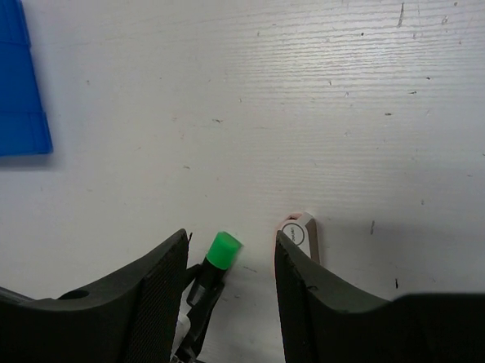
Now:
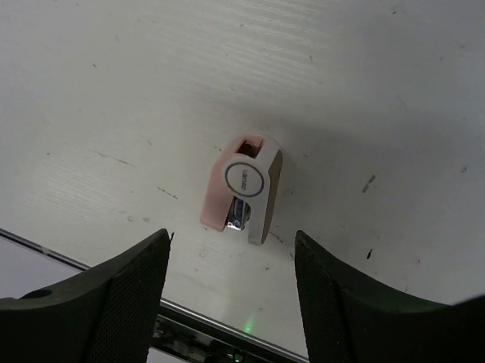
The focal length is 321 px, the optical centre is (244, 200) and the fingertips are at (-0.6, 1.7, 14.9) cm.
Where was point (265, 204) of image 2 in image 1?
[308, 250]
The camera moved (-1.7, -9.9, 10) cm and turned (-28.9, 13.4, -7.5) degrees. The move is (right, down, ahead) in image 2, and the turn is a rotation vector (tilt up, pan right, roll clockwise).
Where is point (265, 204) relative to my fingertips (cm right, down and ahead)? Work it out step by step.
Same point in image 1: (308, 250)
Lens distortion: small
Without the rotation = (308, 250) rotated by (28.9, -13.4, 7.5) degrees = (236, 86)
Disparity in y = 86 - 204 = -118 px
Pixels from centre = 86 - 200 = -114 px
Depth = (focal length * move down - pixels from centre * move ahead) / disparity = (321 * (-9.9) - (-114) * 10) / (-118) = (-3177.9 - (-1140)) / (-118) = -2037.9 / (-118) = 17.3 cm
Right of the camera = (x - centre x) * depth / focal length = (265 - 244) * 17.3 / 321 = 1.1 cm
Down from the camera = (y - centre y) * depth / focal length = (204 - 200) * 17.3 / 321 = 0.2 cm
From the fingertips = (right, down, depth) - fingertips = (1.1, 0.2, 17.3) - (-0.6, 1.7, 14.9) = (1.7, -1.5, 2.4) cm
Is that point where the fingertips would close? no
